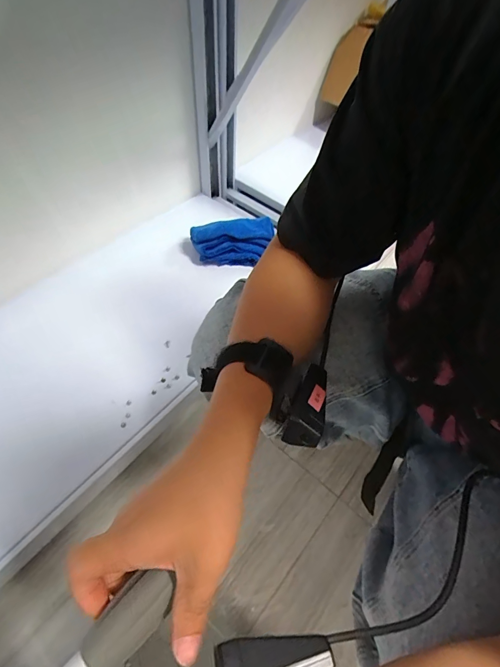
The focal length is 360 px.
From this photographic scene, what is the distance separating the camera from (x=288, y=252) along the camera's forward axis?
1.079ft

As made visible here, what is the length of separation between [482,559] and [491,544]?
16 mm

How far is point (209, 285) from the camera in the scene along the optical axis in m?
0.772

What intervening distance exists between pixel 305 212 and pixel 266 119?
777mm

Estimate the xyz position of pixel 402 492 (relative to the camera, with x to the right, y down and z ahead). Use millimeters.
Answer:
(176, 184, 421)

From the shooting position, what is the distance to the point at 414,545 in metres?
0.329

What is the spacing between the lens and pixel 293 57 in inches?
35.55

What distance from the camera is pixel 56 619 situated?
545 millimetres

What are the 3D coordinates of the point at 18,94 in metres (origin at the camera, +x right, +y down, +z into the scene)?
(-0.265, -0.273, 0.418)

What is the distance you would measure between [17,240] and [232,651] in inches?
28.82

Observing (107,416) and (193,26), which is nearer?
(107,416)

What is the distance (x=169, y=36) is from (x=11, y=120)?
0.340 metres

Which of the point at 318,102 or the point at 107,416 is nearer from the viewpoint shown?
the point at 107,416

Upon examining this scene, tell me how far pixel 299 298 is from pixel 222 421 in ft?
0.446

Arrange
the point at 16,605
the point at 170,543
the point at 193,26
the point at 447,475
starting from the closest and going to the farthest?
the point at 170,543 < the point at 447,475 < the point at 16,605 < the point at 193,26

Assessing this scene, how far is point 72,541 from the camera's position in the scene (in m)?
0.599

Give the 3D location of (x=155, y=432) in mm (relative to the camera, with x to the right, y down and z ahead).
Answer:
(-154, 160, 591)

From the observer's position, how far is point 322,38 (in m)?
0.969

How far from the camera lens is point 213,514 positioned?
0.220 metres

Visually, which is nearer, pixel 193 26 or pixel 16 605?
pixel 16 605

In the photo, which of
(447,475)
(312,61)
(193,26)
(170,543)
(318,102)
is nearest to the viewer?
(170,543)

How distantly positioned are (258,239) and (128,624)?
2.245 feet

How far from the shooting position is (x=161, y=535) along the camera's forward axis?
0.692 feet
